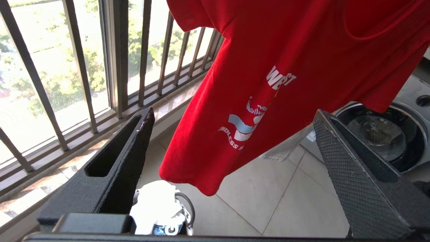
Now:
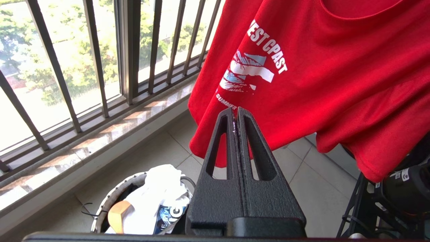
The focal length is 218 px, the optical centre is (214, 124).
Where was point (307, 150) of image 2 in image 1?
[302, 155]
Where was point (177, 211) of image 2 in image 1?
[172, 230]
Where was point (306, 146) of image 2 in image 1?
[300, 152]
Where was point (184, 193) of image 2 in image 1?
[180, 210]
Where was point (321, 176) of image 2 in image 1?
[317, 181]
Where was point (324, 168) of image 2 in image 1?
[319, 172]
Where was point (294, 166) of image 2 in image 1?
[290, 172]
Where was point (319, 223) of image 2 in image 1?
[317, 229]
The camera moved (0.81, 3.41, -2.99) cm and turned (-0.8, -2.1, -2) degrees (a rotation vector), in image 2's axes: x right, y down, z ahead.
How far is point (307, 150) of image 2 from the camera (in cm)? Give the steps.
Match in image 1: (302, 155)
Lens distortion: small
Without the rotation = (302, 155) rotated by (0.8, 2.1, 2) degrees = (310, 156)
Parallax in y = 156 - 150 = 6 px, too small to triangulate
Estimated depth ≈ 161.7 cm
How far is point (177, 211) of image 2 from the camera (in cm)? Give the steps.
Match in image 1: (172, 230)
Lens distortion: small
Without the rotation = (172, 230) rotated by (0.8, 2.1, 2) degrees = (177, 224)
Parallax in y = 224 - 211 = 13 px
Pixels from centre = 224 - 124 = 100 px
Depth = (focal length · move down - pixels from centre · move ahead) / parallax = (218 · 3.41 - 100 · (-2.99)) / 13 = (743.38 - (-299)) / 13 = 1042.38 / 13 = 80.2 cm
